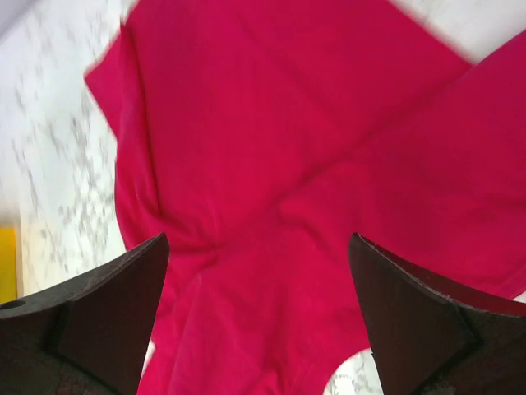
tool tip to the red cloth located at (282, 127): 186 mm
